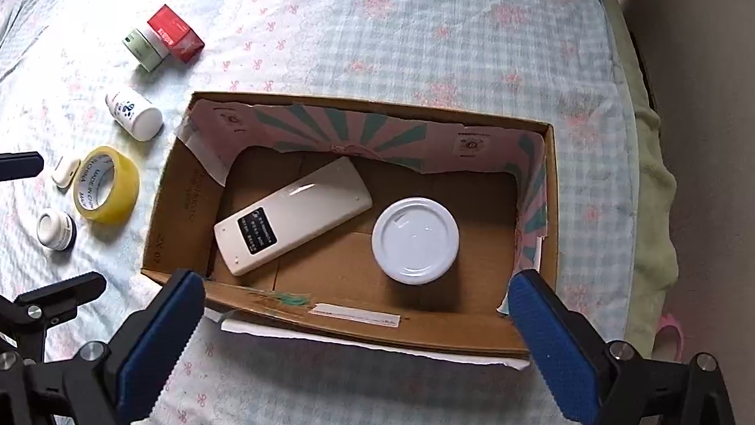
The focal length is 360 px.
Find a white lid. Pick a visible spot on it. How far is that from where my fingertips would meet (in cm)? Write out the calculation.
Where the fingertips would meet: pixel (357, 270), depth ≈ 12.9 cm
White lid: pixel (413, 234), depth ≈ 27.6 cm
Forward = object depth − fingertip depth = 27.6 − 12.9 = 14.7 cm
Right of the fingertips ≈ 4.5 cm
Down from the fingertips ≈ 1.3 cm
Straight-line distance = √(forward² + right² + down²) = √(14.7² + 4.5² + 1.3²) = 15.4 cm
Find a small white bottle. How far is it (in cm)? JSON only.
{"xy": [140, 118], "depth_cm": 38.3}
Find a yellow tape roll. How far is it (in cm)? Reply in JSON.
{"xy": [105, 165], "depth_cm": 40.2}
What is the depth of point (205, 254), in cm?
33.3
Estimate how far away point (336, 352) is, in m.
0.297
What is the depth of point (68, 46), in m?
0.528
